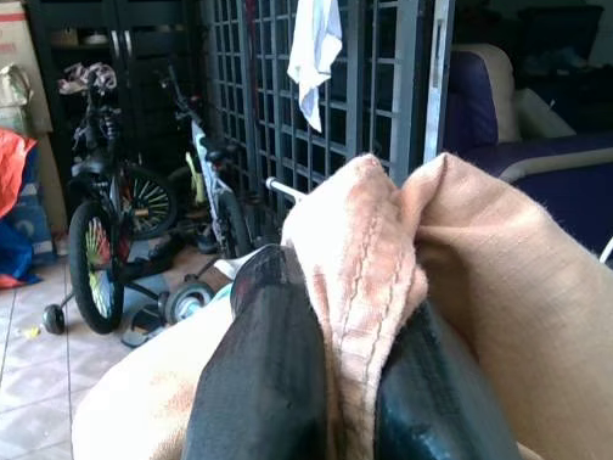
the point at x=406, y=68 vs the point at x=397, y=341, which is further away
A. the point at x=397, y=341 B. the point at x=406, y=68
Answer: B
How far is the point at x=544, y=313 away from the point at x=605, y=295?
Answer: 0.4 inches
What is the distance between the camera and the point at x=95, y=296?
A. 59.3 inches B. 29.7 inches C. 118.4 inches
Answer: A
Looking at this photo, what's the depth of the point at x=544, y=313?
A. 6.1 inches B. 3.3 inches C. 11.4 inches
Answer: B
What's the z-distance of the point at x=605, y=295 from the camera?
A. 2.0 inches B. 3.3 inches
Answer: B
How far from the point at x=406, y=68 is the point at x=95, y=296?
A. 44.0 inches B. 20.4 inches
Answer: A
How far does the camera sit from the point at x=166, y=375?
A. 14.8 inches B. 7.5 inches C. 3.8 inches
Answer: C
